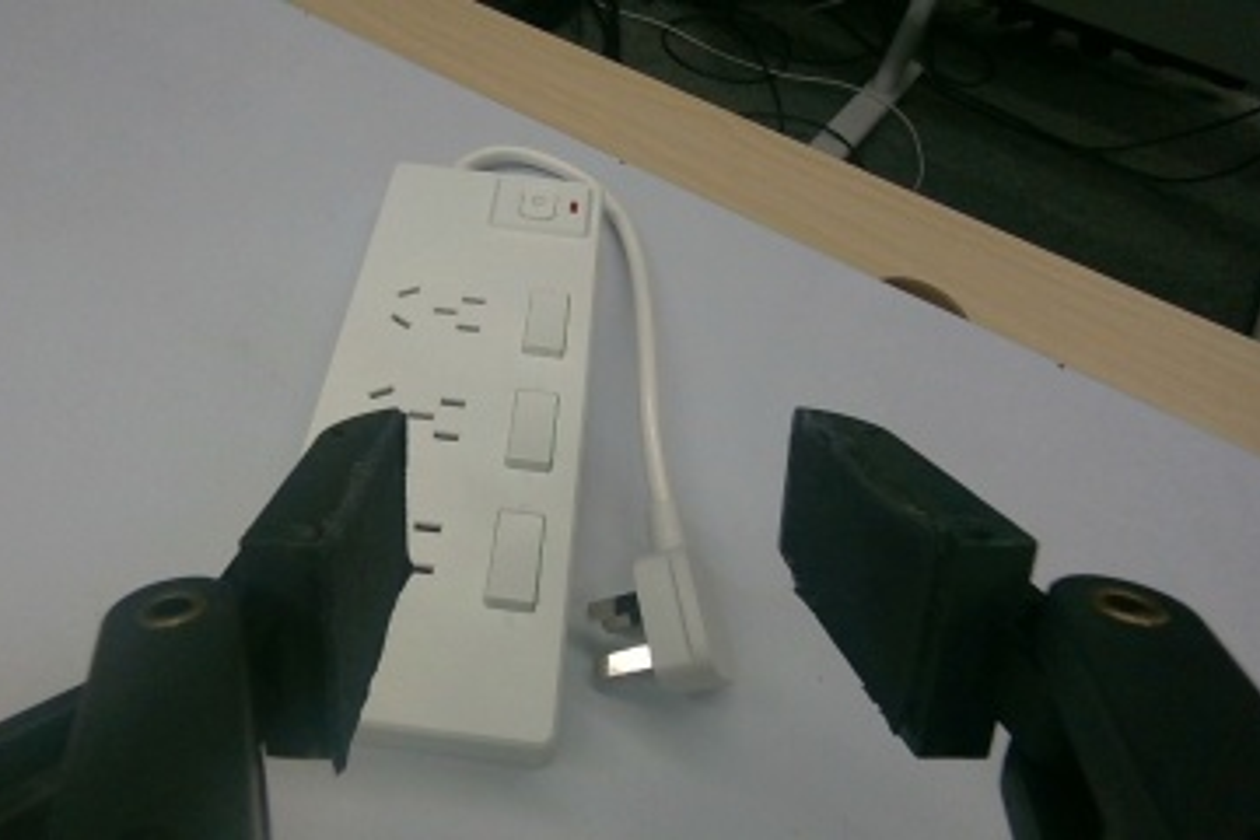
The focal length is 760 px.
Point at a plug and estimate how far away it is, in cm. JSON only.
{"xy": [659, 617], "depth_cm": 20.2}
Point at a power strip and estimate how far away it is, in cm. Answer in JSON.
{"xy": [463, 341], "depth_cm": 25.9}
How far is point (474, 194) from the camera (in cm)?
29.9
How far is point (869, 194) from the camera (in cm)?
38.8
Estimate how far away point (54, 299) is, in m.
0.292
